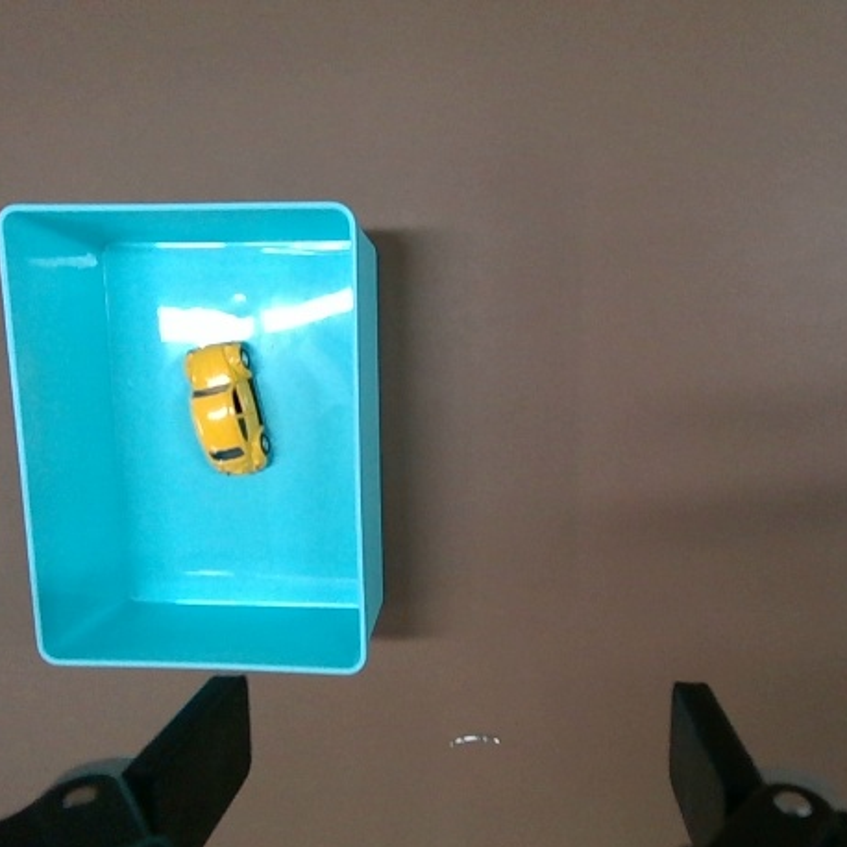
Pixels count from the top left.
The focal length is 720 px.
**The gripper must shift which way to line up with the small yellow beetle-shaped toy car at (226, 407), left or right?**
left

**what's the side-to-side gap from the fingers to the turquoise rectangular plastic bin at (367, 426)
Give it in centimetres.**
left: 9.3 cm

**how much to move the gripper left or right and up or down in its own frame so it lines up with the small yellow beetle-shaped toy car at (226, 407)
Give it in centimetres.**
left: 20.5 cm; up: 6.2 cm

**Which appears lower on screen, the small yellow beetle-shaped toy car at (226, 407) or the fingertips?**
the fingertips

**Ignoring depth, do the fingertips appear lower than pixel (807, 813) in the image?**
no

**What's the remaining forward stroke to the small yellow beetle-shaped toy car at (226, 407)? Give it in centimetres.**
39.0 cm

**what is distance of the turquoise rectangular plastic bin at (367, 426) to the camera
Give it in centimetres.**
52.6 cm

